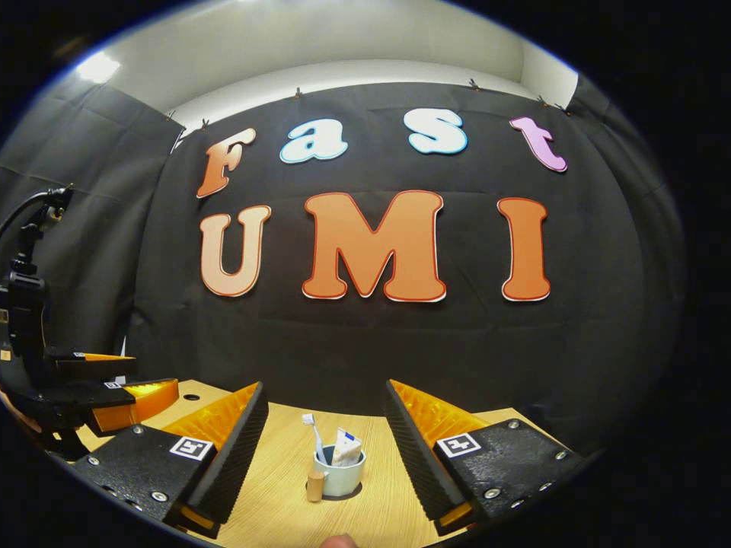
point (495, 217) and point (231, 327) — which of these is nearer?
point (495, 217)

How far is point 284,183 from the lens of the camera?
68.7cm

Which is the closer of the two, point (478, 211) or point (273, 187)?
point (478, 211)

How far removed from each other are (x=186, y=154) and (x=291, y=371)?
3.900ft

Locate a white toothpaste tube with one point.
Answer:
(348,447)

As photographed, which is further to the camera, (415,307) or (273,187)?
(273,187)

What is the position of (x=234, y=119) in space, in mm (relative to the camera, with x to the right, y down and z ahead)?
(-569, -857, 808)

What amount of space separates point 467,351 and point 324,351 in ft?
1.222

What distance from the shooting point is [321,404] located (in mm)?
592

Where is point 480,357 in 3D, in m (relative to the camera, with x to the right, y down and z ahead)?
(0.301, 0.232, 0.539)

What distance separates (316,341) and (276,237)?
1.170 feet

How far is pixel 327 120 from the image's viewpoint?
0.700m

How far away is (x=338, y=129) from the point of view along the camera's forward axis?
0.686 meters

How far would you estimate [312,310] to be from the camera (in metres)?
0.624

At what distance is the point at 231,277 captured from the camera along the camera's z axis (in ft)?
2.237

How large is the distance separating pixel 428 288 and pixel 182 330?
859mm

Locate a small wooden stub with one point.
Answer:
(314, 485)

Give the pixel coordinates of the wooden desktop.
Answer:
[281,487]

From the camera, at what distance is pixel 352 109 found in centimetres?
69.2

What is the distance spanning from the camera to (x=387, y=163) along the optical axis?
63.5 cm
